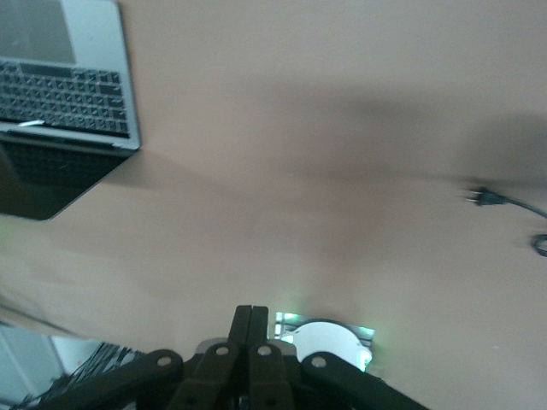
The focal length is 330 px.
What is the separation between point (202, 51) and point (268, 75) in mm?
100

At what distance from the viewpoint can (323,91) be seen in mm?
457

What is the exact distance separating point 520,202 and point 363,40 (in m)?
0.33

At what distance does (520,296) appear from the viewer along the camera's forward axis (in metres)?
0.56

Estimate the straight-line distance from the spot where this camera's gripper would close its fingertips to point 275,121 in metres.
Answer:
0.38

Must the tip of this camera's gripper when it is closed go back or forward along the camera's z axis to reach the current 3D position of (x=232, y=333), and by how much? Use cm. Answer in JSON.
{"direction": "back", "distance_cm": 3.1}

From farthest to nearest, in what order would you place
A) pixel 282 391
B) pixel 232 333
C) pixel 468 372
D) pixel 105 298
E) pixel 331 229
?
pixel 105 298 > pixel 468 372 > pixel 331 229 > pixel 232 333 > pixel 282 391

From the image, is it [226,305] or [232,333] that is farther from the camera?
[226,305]

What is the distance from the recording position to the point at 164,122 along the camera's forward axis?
0.53 m

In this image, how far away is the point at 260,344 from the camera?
12.2 centimetres

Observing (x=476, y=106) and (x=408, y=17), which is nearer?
(x=408, y=17)

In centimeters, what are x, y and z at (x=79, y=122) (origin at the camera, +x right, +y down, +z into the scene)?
(-32.7, -14.0, 54.6)

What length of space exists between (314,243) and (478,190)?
0.27 meters

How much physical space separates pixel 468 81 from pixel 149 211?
552mm

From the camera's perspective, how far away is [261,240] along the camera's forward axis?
0.60 meters

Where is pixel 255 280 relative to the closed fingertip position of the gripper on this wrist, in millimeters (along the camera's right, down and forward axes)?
(-28, 88, 493)

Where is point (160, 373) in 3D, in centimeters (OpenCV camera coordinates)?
(-3.6, 5.2, 10.2)

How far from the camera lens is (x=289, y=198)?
55.1cm

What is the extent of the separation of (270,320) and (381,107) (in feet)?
1.59

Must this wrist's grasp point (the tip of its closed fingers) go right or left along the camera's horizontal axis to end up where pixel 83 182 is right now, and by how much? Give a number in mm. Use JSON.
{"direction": "left", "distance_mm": 256}

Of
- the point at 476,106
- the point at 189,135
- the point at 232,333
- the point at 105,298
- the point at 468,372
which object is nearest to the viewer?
the point at 232,333

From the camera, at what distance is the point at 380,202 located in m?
0.52

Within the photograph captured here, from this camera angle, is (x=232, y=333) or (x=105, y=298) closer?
(x=232, y=333)

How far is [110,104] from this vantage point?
1.703 ft

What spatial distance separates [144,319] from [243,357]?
2.526 feet

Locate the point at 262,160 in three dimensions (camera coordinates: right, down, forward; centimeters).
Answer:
(-2.0, -7.3, 52.5)

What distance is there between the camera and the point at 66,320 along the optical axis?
86.6cm
